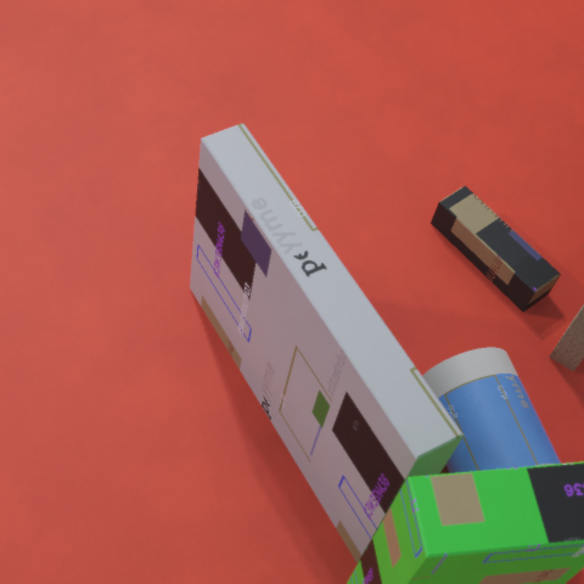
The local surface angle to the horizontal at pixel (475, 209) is 0 deg.
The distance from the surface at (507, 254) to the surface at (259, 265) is 0.18 meters.
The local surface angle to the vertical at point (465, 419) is 48 deg.
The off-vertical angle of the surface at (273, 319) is 0 deg.
